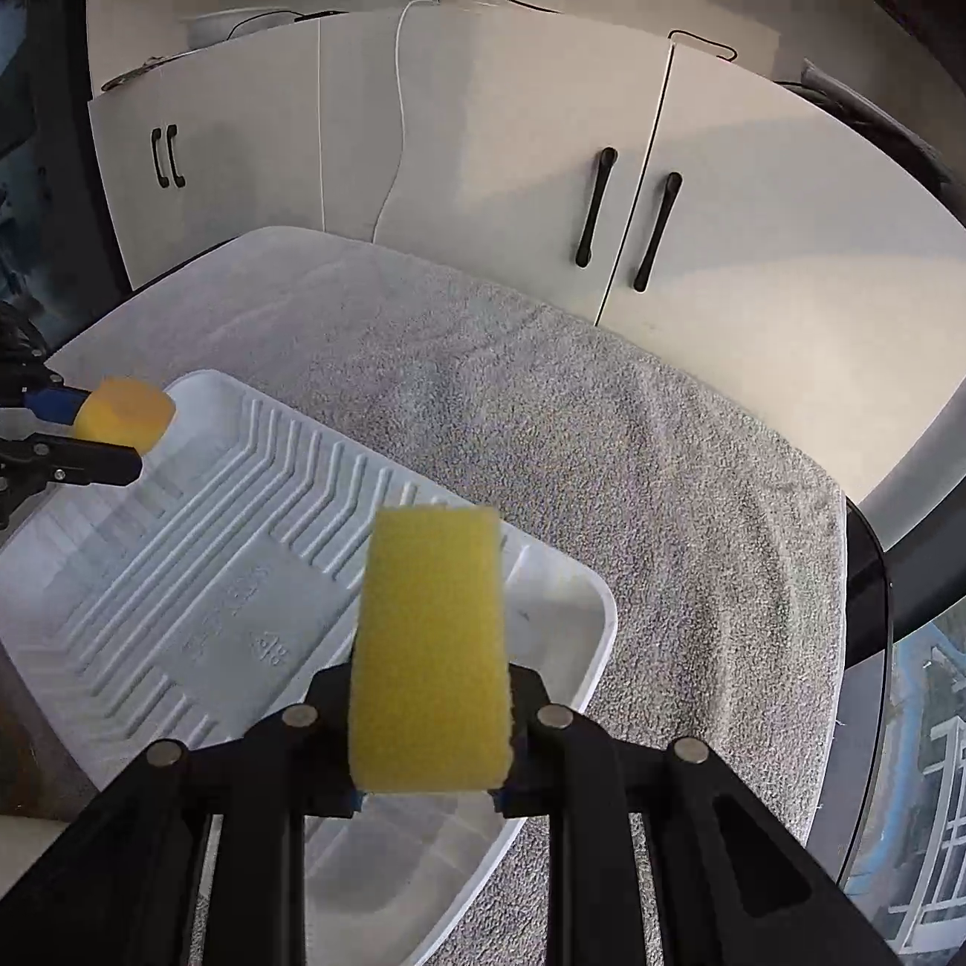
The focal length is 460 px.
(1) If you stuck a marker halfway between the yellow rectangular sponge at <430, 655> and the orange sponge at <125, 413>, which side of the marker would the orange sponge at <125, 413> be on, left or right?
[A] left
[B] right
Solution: [A]
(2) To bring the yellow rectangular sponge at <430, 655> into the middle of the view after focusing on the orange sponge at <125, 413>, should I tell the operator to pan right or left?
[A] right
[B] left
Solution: [A]
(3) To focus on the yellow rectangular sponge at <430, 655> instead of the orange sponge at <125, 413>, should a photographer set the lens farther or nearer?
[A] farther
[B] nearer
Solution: [B]
